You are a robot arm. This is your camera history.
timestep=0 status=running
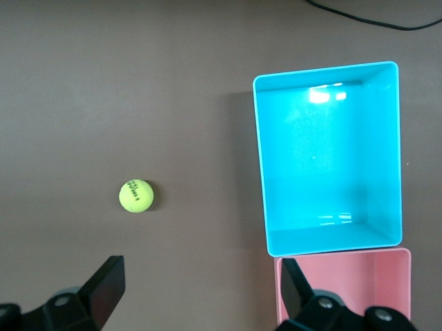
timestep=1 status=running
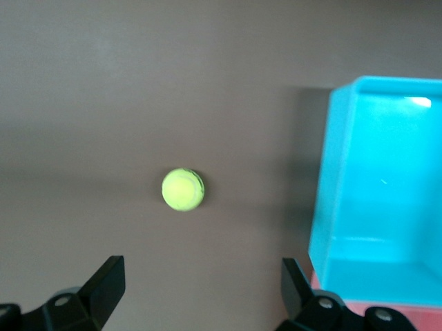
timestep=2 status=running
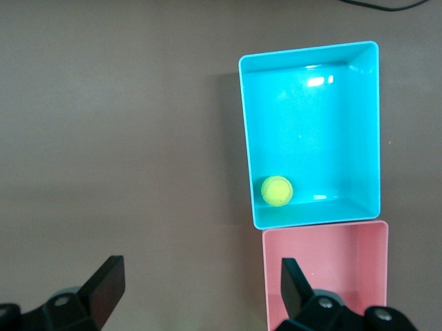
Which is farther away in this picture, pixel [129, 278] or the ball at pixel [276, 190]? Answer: pixel [129, 278]
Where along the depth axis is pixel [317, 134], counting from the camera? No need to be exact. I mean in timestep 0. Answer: 0.55 m
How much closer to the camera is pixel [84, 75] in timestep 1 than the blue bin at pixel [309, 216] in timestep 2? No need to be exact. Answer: 0.10 m
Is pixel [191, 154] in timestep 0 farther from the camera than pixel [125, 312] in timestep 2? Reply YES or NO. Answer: NO
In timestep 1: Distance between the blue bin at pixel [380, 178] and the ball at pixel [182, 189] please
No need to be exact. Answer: 0.35 m
